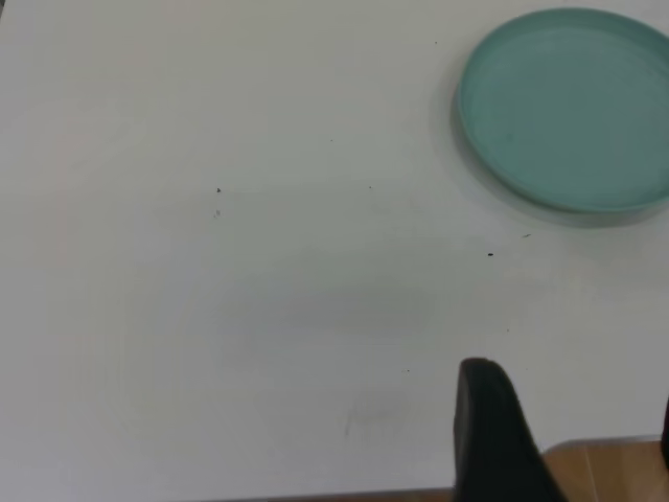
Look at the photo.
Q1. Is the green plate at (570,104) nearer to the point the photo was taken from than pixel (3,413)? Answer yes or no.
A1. no

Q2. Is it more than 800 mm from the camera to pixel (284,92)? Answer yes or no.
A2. no

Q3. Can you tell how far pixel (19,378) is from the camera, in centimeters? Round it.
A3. 44 cm

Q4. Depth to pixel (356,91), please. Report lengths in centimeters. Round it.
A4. 54 cm

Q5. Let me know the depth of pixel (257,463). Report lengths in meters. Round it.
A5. 0.41 m

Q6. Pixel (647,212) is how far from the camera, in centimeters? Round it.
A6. 48 cm

